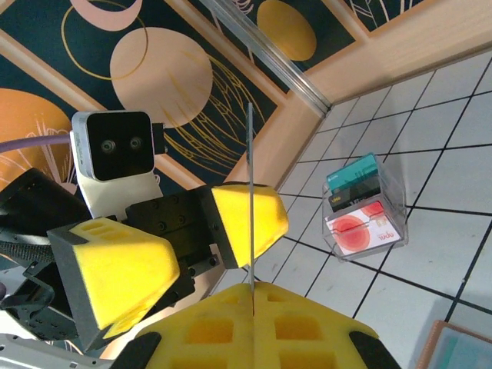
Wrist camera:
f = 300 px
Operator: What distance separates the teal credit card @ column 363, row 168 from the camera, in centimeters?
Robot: 43.8 centimeters.
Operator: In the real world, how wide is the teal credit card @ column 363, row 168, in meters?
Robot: 0.029 meters.
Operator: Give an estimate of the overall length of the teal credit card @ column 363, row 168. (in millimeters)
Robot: 83 millimeters.
